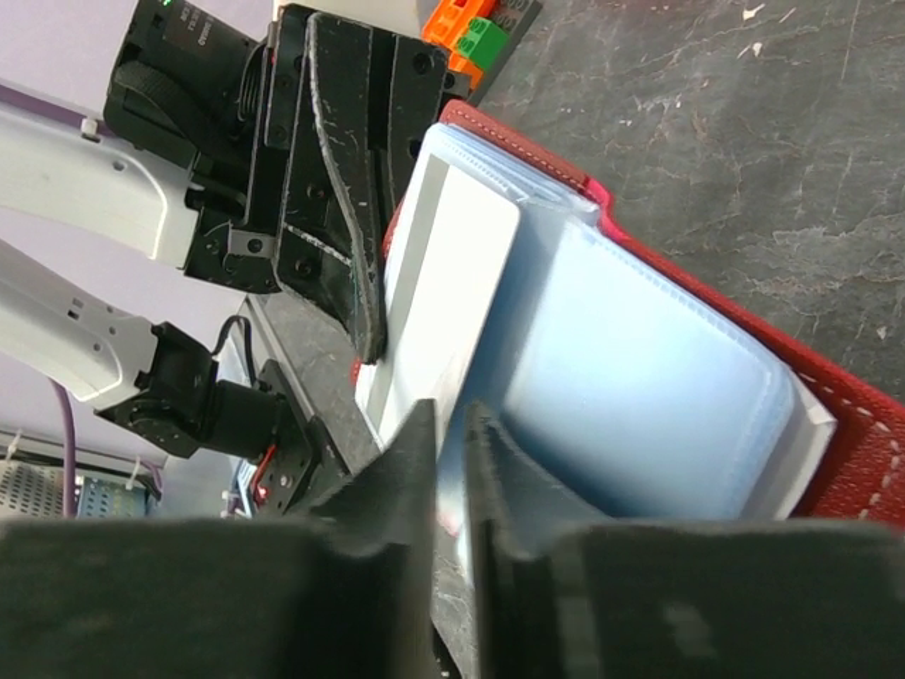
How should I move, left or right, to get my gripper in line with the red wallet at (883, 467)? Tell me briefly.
Should be right.
